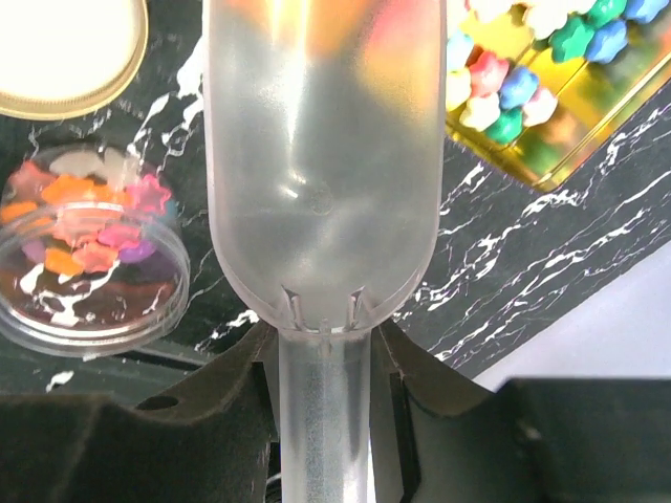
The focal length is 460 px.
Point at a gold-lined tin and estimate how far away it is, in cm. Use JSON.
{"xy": [601, 91], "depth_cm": 26.6}
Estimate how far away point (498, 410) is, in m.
0.037
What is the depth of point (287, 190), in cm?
10.6
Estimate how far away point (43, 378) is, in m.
0.322
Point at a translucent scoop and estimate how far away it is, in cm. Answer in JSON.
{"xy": [323, 72], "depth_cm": 10.2}
